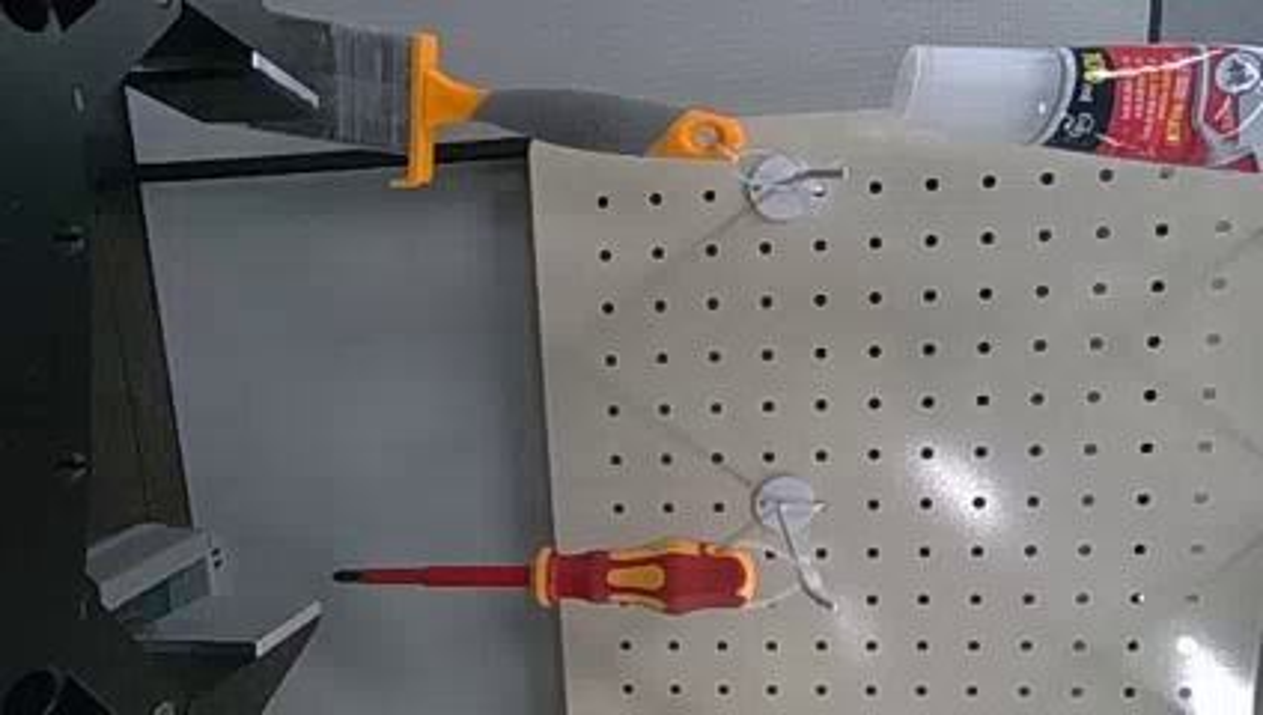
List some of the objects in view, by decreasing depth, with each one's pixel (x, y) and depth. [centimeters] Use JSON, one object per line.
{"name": "white hook", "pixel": [787, 504], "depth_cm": 36.3}
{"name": "beige pegboard", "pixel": [1023, 391], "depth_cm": 34.7}
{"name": "red yellow screwdriver", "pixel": [668, 576], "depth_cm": 28.2}

